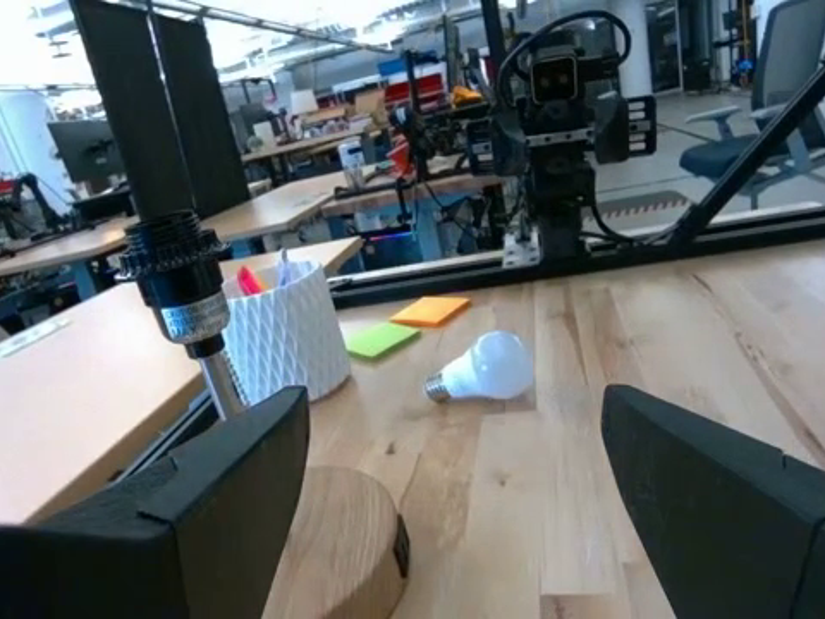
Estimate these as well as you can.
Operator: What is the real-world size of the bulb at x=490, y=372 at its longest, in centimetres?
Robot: 7 centimetres.
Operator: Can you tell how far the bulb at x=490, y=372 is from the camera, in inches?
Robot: 18 inches.
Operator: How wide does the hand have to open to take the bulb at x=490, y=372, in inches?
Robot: 2 inches.
